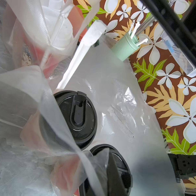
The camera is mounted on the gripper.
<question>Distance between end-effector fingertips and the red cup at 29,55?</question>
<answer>I'd put it at 22.5 cm.</answer>
